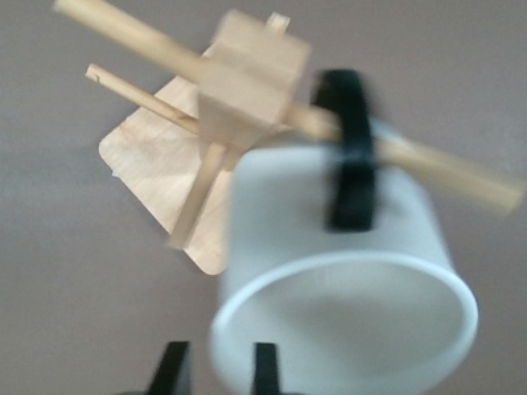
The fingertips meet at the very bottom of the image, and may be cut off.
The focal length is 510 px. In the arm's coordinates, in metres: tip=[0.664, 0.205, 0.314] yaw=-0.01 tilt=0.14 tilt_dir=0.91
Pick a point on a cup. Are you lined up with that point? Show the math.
Cup: at (367, 315)
Going straight down, the gripper lands at: (219, 371)
Offset right in the picture ≈ 0.063 m
Offset up in the picture ≈ 0.013 m
Picture right, in the arm's axes = (cos(yaw), sin(yaw)) = (cos(-0.01), sin(-0.01)) = (1.000, -0.010)
Picture up, in the arm's axes = (-sin(yaw), cos(yaw)) = (0.010, 1.000)
Move = offset right × picture right + offset up × picture up = 0.063 × (1.000, -0.010) + 0.013 × (0.010, 1.000) = (0.063, 0.012) m
New position = tip + move = (0.664, 0.205) + (0.063, 0.012) = (0.727, 0.217) m
Distance to move = √(0.063² + 0.012²) = 0.064 m
Lined up (within 0.02 m)? 0.064 ≥ 0.02, so no
